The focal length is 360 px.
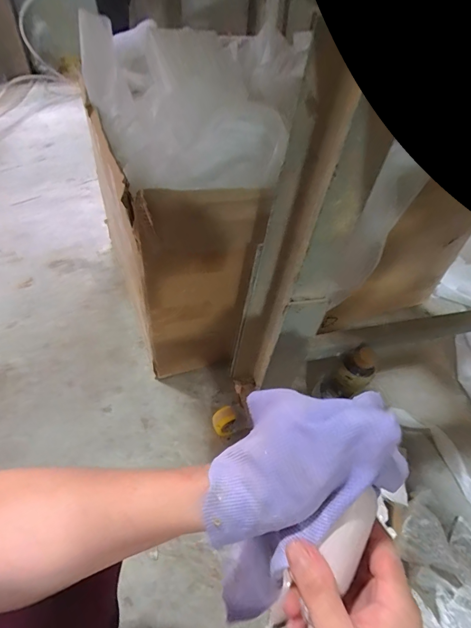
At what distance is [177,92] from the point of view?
46.0cm

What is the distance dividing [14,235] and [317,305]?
1.016 meters

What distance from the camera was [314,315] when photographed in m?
0.411

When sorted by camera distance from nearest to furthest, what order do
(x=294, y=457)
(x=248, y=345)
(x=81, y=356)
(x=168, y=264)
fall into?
(x=294, y=457), (x=168, y=264), (x=248, y=345), (x=81, y=356)

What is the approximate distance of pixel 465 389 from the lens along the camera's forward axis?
2.679 feet

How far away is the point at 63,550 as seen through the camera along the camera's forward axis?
224 millimetres

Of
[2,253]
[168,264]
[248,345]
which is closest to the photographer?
[168,264]

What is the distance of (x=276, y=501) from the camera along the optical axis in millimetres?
223

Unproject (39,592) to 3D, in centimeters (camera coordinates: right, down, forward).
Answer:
(-13.0, 18.6, 23.1)

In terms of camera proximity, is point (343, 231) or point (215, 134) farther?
point (215, 134)

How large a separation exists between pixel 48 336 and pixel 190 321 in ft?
1.253

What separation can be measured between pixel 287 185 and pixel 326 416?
0.856 feet

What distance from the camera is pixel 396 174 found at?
0.500m

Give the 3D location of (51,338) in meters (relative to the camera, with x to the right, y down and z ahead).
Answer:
(-0.424, 0.057, 0.815)

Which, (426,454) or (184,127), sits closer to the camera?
(184,127)

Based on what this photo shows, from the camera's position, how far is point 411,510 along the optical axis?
22.97 inches

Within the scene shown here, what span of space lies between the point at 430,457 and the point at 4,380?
86.9 centimetres

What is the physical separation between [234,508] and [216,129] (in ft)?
1.536

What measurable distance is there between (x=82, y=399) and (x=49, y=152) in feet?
3.658

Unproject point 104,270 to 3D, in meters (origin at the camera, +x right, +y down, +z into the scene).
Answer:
(-0.361, -0.118, 0.983)

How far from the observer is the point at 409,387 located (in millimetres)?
793

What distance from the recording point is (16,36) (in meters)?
2.134
